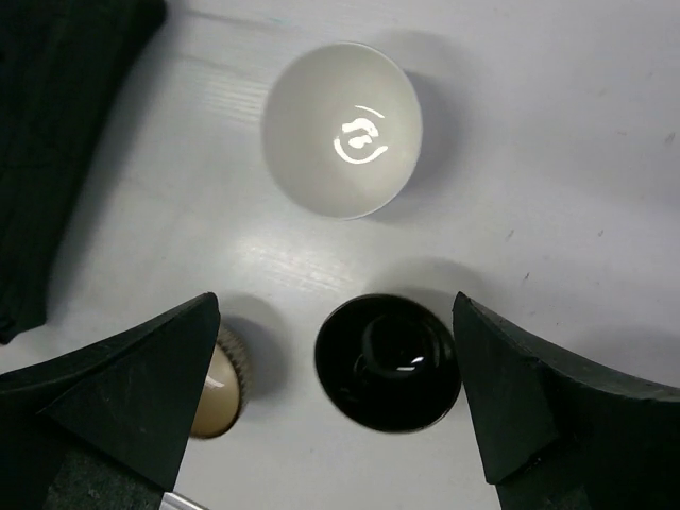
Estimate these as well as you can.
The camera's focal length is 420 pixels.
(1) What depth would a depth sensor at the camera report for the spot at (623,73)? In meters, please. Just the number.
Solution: 0.285
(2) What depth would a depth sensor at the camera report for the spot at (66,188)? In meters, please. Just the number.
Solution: 0.413
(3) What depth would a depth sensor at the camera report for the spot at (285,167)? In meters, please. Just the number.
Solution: 0.309
